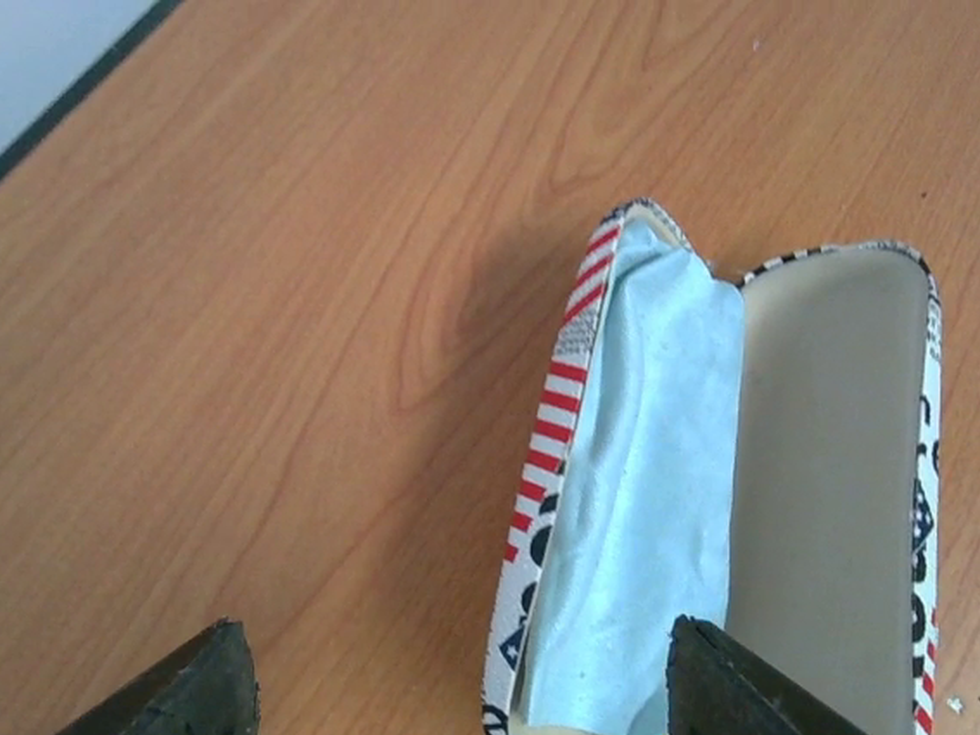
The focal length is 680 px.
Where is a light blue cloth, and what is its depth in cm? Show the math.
Location: (642, 504)
Edge pixels: (601, 734), (707, 270)
Size in the image = √((707 - 601)² + (734 - 270)²) = 476 px
Physical size ≈ 14.0 cm
Depth = focal length · physical size / size in the image = 680 · 14.0 / 476 = 20.0 cm
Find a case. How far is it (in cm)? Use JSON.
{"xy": [837, 519], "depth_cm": 17.1}
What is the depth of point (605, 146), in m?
0.253
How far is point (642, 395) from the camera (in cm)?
18.6
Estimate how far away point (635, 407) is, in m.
0.184
